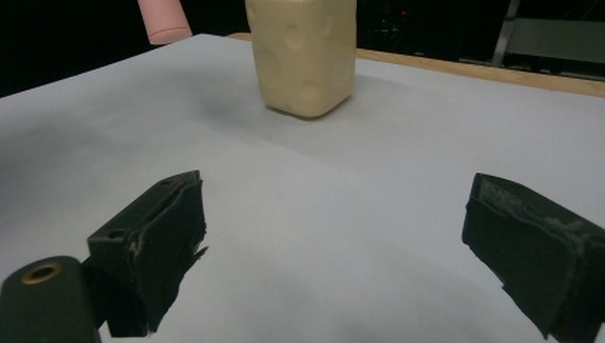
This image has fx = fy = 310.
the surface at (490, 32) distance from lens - 1424 mm
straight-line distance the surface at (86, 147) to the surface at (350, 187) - 267 mm
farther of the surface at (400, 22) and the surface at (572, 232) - The surface at (400, 22)
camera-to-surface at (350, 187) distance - 229 mm
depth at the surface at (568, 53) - 1298 mm
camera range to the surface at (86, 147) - 310 mm
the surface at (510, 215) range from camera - 76 mm
